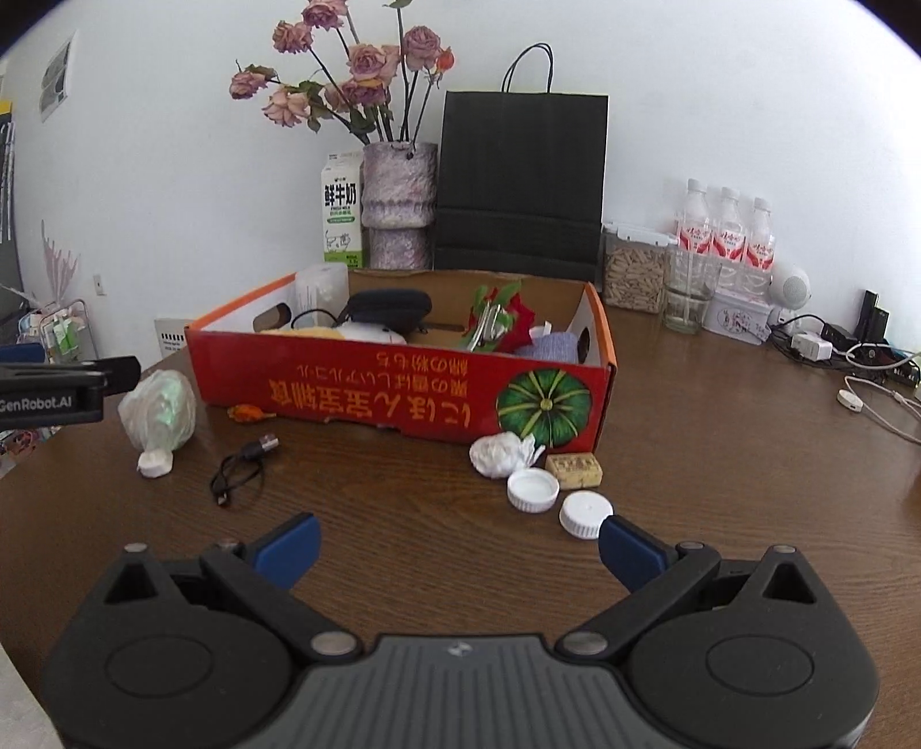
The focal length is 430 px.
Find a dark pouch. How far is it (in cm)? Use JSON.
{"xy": [392, 309], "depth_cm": 34.8}
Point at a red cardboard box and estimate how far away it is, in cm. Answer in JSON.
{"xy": [403, 392], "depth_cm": 28.1}
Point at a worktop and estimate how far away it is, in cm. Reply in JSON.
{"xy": [720, 461], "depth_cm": 28.5}
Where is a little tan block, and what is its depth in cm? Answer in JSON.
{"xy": [574, 468], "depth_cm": 25.8}
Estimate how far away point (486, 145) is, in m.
0.557
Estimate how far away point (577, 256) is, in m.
0.592
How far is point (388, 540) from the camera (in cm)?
22.0
